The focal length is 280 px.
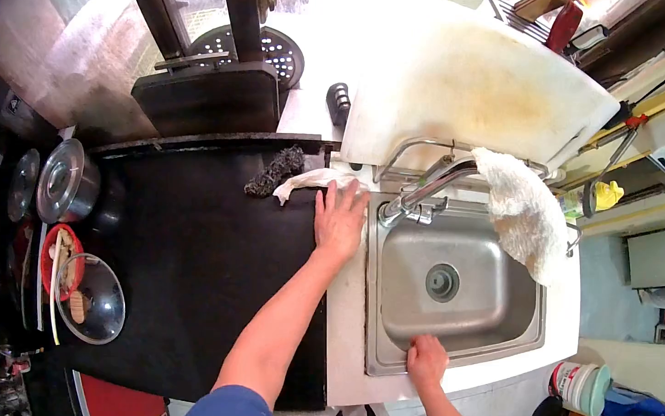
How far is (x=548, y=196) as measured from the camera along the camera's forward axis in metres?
0.231

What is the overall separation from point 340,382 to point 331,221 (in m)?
0.319

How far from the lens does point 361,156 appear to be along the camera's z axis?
20.10 inches

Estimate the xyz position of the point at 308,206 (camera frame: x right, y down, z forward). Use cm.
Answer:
(-5.0, -0.4, 58.4)

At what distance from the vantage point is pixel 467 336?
0.665m

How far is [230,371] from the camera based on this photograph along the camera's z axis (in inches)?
11.00

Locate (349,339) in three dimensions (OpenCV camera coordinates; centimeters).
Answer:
(3.1, 25.4, 50.8)

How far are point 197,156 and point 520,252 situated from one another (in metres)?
0.636

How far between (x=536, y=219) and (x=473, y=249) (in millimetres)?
553

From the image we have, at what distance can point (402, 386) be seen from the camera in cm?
49.2

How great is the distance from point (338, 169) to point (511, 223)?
382mm

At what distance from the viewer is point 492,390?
46.17 inches

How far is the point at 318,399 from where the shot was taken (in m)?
0.518

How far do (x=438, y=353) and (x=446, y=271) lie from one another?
30.2 centimetres

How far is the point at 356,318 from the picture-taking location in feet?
1.702

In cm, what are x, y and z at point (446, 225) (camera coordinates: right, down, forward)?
(32.3, 4.6, 75.6)

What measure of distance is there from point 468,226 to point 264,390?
2.320ft

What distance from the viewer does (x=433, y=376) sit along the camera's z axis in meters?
0.449
